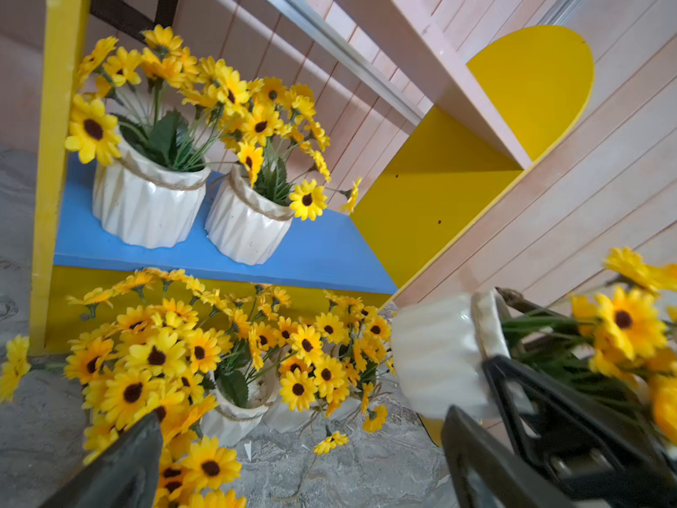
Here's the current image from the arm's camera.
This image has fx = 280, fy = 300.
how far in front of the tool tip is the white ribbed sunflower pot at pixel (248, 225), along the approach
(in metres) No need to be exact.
around 0.22 m

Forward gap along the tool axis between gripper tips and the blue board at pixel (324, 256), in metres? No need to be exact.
around 0.34 m

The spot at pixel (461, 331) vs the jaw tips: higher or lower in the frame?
higher

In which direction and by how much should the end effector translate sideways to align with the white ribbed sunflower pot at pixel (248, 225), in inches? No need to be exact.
2 in to the left

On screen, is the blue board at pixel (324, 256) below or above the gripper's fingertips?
above

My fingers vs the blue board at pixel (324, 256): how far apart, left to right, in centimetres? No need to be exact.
4 cm to the right

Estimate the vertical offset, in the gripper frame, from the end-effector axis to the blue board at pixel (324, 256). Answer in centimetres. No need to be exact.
11 cm down

